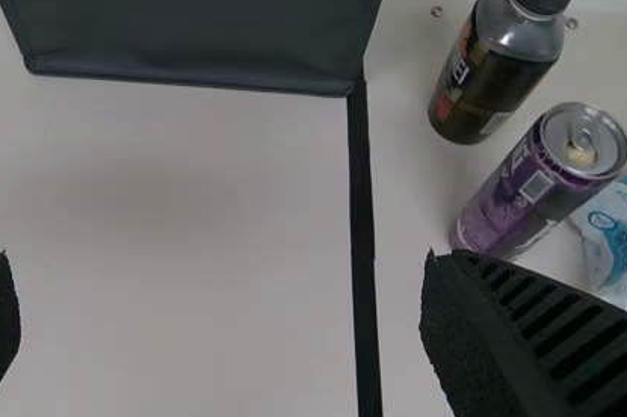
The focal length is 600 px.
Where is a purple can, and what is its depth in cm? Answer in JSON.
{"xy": [574, 148], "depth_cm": 35.4}
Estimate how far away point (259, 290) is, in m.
0.46
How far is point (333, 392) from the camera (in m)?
0.43
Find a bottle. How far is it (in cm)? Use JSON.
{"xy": [511, 38], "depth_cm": 42.1}
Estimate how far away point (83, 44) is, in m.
0.50
